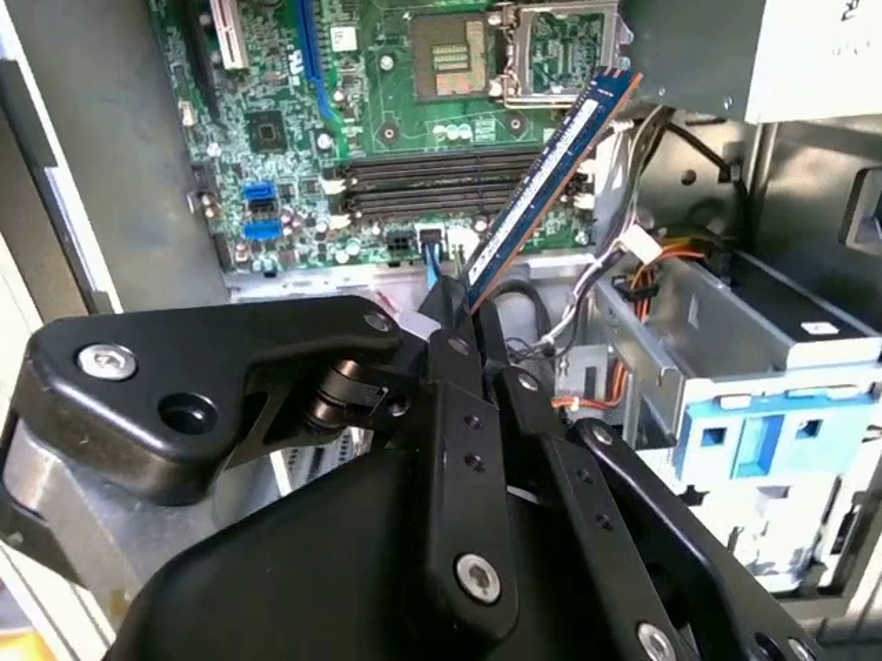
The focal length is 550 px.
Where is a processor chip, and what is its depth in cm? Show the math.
Pixel: (448, 42)
Edges: (414, 57), (486, 55)
Span in pixels = √((486 - 414)² + (57 - 55)²) = 72 px
True span ≈ 4.1 cm
Distance from the camera = focal length · true span / span in pixels = 550 · 4.1 / 72 = 31.3 cm
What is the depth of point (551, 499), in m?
0.087
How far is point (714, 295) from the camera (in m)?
0.299
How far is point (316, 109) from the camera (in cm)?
31.9
